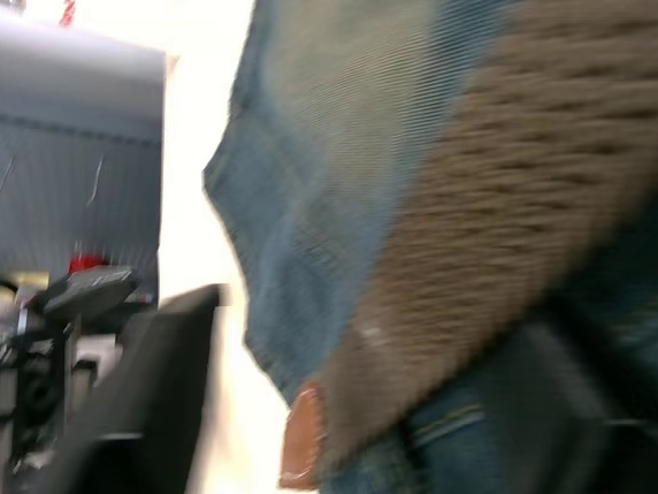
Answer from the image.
Weighing the spot at pixel (x=323, y=287) against the spot at pixel (x=388, y=493) for camera distance, the nearer is the spot at pixel (x=388, y=493).
The distance separating the spot at pixel (x=412, y=416) and the spot at pixel (x=388, y=493) is roughly 24 mm.
Straight-line distance, the spot at pixel (x=590, y=281) to the spot at pixel (x=653, y=195): 17 mm.
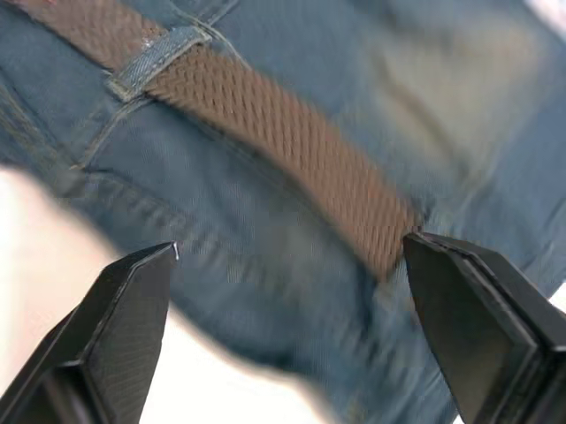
Weighing the spot at pixel (x=496, y=104) against the spot at pixel (x=240, y=88) for camera distance, the nearer is the spot at pixel (x=240, y=88).
The distance separating the spot at pixel (x=482, y=142) and the spot at pixel (x=548, y=309) is roughly 137 mm.
Straight-line distance, the spot at pixel (x=159, y=216) to the spot at pixel (x=465, y=184): 142 mm.
